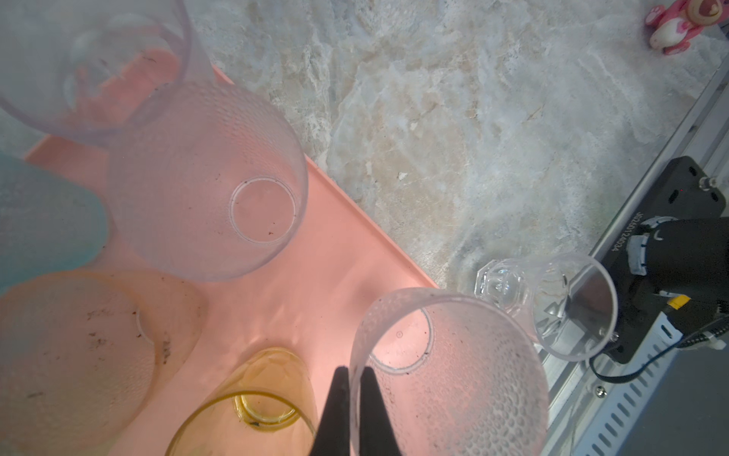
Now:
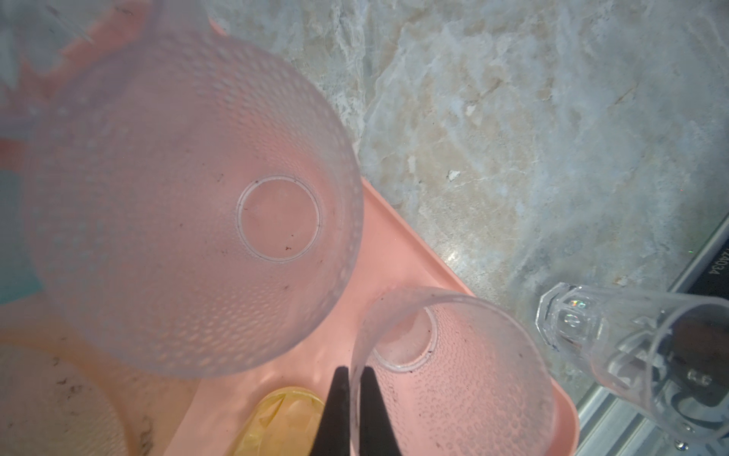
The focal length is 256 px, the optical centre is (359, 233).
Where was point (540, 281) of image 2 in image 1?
[476, 259]
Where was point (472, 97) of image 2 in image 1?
[414, 116]
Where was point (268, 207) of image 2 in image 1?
[254, 202]
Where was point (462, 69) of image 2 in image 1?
[406, 95]
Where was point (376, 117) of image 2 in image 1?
[340, 132]
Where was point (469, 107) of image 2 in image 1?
[413, 124]
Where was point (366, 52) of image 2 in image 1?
[331, 84]
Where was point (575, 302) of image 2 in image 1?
[503, 274]
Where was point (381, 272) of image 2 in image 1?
[346, 252]
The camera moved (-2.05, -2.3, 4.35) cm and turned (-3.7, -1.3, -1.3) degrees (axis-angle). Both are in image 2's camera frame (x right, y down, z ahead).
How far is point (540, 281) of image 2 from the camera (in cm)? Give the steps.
Same point in image 1: (476, 259)
Lens distortion: small
Corrected for the turn = (476, 259) rotated by (3.7, 1.3, 1.3) degrees = (482, 245)
Disparity in x = 482 − 540 = -58 px
Pixels from centre = 482 − 359 = 123 px
Depth = (focal length × move right − pixels from centre × move ahead) / disparity = (256 × (-2.05) − 123 × 4.35) / (-58) = (-524.8 − 535.05) / (-58) = -1059.85 / (-58) = 18.3 cm
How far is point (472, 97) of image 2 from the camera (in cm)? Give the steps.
Same point in image 1: (414, 116)
Lens distortion: small, but non-square pixels can throw off triangulation
Depth ≈ 17.4 cm
